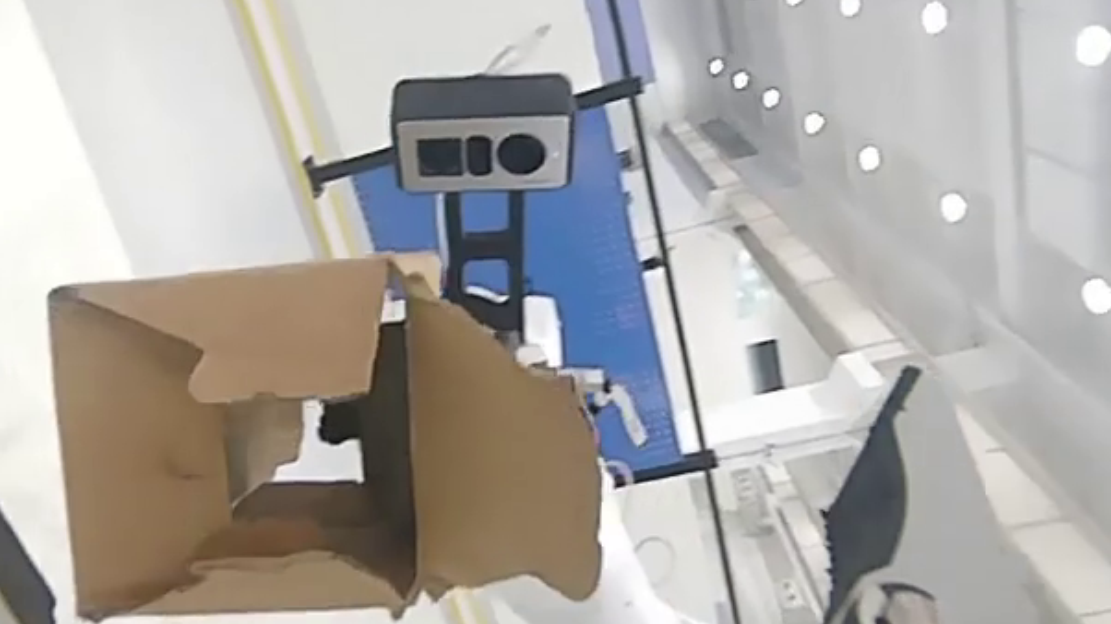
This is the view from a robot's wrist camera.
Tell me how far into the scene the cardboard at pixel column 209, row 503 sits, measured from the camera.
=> Approximately 22.2 centimetres.
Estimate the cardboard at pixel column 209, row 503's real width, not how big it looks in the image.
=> It's about 7.7 centimetres across.
